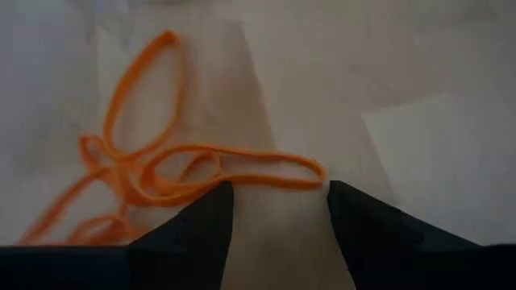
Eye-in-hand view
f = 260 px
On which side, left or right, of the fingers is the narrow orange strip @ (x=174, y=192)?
left
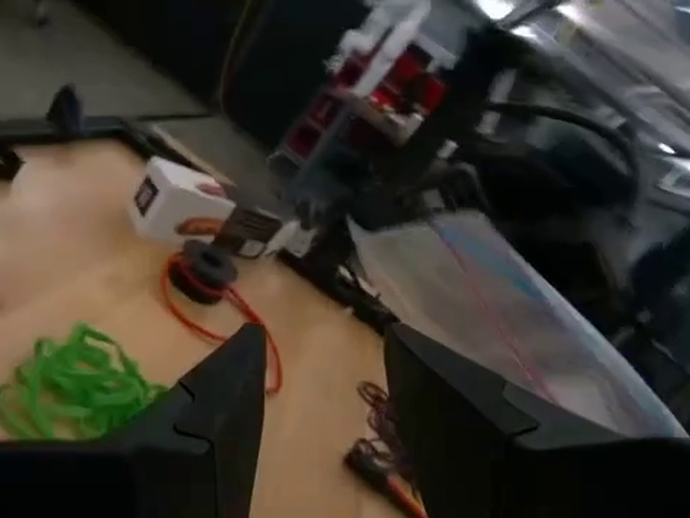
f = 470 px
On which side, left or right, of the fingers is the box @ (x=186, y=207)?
left
